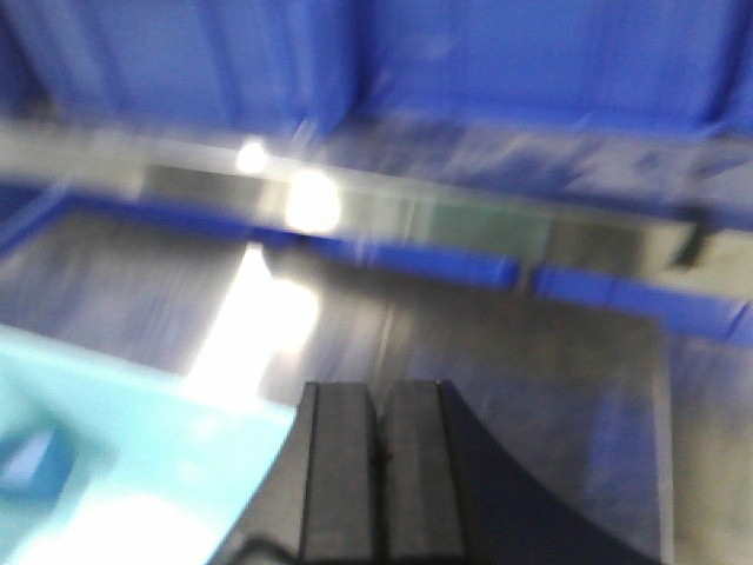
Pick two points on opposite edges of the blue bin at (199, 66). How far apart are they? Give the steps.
Actual size ~ 33.3 cm
Endpoints: (35, 66), (354, 66)
Size in pixels = 354 - 35 = 319 px
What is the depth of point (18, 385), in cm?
38.2
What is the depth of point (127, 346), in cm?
51.4
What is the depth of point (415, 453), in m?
0.089
